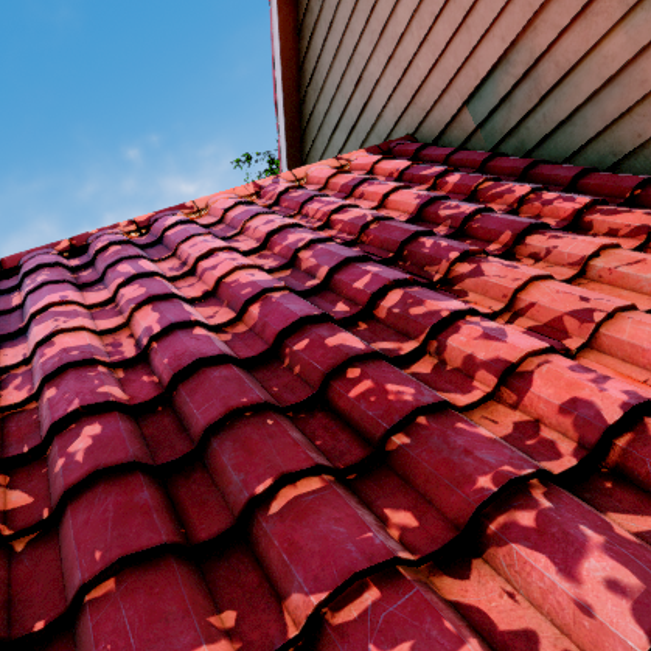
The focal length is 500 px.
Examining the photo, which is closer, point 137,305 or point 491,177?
point 137,305

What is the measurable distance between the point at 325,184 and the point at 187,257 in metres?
1.71

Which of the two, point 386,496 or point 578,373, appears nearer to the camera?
point 386,496

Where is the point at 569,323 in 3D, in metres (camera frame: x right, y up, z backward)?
(1.05, 0.00, -2.30)

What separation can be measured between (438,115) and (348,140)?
1.67m

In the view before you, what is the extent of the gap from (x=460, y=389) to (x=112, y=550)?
1410mm

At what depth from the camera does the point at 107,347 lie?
262 centimetres

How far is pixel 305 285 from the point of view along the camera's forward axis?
2987mm

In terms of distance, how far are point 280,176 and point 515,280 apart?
9.70ft

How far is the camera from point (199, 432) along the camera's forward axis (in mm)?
1891

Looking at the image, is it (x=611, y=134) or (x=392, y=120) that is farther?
(x=392, y=120)

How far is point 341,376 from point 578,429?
0.87 metres

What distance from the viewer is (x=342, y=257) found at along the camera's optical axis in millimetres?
3018

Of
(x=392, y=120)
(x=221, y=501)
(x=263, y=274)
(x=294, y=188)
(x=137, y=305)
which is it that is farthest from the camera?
(x=392, y=120)

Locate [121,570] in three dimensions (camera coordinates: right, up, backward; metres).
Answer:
(-0.60, -0.73, -1.37)

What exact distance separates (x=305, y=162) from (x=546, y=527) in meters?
7.05

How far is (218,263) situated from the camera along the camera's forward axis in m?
3.22

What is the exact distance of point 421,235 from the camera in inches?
128

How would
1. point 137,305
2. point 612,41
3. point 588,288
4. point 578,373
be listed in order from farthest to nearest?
point 612,41, point 137,305, point 588,288, point 578,373

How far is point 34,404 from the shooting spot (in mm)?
2256

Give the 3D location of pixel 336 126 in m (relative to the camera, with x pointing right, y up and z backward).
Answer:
(0.10, 2.55, -6.69)

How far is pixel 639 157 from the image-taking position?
3.75 metres

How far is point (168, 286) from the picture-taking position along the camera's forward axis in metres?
3.05
